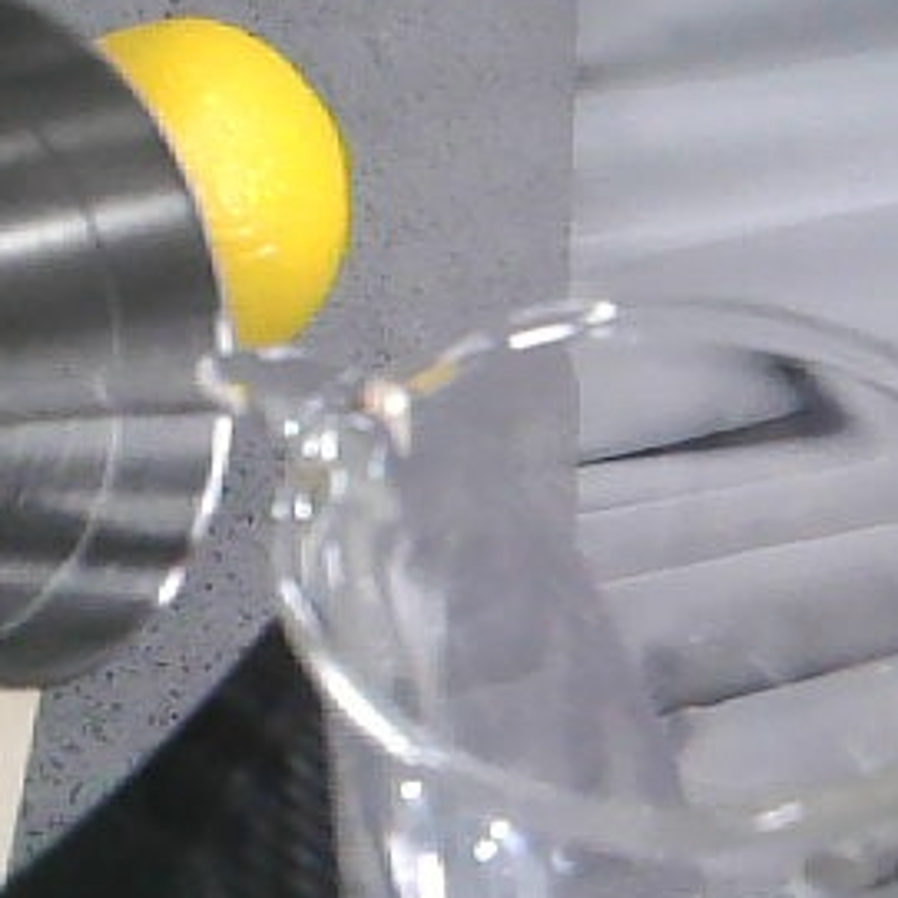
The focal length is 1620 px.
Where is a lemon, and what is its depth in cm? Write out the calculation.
Pixel: (246, 127)
Edges: (186, 17), (321, 305)
Size in the image = √((321 − 186)² + (305 − 17)²) = 318 px
Real size ≈ 6.2 cm
Distance from the camera = focal length × real size ÷ size in the image = 1620 × 6.2 ÷ 318 = 31.6 cm
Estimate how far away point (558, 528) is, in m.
0.120
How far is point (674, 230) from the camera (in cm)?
72.2
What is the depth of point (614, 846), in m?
0.084
